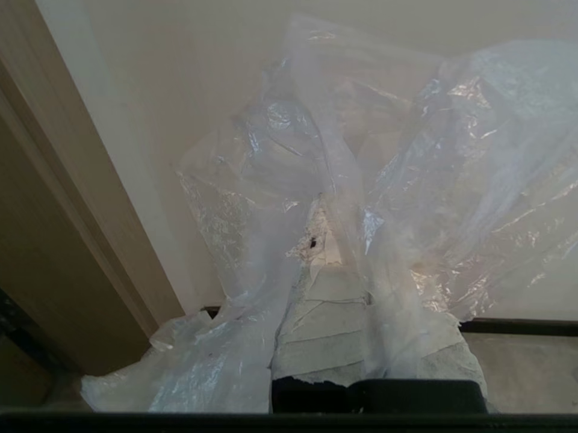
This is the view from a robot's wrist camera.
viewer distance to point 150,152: 59cm
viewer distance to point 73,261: 52cm
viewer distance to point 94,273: 54cm
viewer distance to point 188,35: 46cm
